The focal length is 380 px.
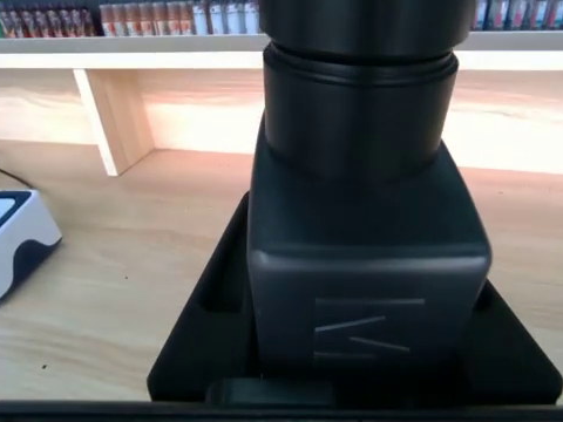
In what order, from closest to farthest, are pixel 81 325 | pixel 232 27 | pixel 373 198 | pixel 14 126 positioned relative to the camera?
pixel 373 198
pixel 81 325
pixel 232 27
pixel 14 126

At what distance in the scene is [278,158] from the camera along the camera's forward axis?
0.239 feet

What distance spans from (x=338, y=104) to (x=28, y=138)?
88.3 centimetres

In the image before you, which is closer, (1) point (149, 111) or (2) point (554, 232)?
(2) point (554, 232)

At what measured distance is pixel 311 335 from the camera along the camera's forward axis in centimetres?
6.6

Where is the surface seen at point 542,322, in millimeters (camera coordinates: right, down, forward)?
(225, 97, 315)

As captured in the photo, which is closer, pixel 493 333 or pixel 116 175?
pixel 493 333

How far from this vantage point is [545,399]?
62 millimetres

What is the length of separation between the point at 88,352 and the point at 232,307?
31.0 centimetres

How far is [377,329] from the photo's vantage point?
65 millimetres

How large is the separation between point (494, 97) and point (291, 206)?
0.512 meters

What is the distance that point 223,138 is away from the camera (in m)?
0.634

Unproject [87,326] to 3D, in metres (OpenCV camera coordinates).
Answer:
(-0.174, 0.105, 0.357)

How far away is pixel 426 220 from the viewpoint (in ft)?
0.198

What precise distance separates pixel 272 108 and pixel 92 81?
57.0 centimetres

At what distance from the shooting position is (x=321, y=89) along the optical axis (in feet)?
0.197

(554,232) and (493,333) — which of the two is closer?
(493,333)

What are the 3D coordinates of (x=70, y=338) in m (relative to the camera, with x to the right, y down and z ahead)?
(-0.184, 0.112, 0.348)

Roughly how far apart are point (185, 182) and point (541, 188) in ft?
1.614

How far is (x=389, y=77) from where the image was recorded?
0.058 metres

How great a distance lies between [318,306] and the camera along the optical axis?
0.062 metres

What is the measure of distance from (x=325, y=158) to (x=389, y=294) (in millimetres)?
25

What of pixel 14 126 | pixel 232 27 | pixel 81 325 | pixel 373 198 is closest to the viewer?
pixel 373 198
